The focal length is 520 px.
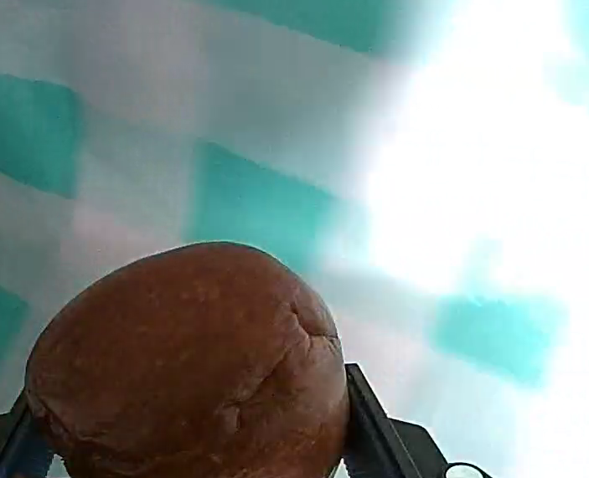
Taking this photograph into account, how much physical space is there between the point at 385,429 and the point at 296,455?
0.060ft

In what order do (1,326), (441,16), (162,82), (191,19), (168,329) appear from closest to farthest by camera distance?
1. (168,329)
2. (441,16)
3. (191,19)
4. (162,82)
5. (1,326)

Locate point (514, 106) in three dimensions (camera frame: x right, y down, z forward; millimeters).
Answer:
(67, -39, 141)

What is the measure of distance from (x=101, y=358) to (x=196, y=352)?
1.6cm

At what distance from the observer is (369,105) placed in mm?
153

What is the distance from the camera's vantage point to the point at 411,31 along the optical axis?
13.2 centimetres

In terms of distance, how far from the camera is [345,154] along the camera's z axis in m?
0.168

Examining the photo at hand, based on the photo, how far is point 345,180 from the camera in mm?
175

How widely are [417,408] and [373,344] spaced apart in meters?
0.033

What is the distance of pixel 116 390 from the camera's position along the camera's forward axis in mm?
75

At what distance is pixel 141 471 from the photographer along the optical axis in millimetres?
71

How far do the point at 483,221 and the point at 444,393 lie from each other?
0.075 meters

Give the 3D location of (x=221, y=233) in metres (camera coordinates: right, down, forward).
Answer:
(-0.030, -0.002, 0.210)

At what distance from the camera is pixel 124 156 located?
19.7 cm

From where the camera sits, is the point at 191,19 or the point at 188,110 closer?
the point at 191,19

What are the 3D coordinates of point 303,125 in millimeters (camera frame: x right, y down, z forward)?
(4, -37, 164)

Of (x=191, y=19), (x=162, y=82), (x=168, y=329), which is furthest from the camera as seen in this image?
(x=162, y=82)

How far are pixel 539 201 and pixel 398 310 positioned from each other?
0.249 ft

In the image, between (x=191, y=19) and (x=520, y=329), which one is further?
(x=520, y=329)

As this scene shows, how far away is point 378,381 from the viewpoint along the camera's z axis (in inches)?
8.20

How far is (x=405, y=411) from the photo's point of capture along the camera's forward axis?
0.666 feet

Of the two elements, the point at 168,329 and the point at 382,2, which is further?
the point at 382,2

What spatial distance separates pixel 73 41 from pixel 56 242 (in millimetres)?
108
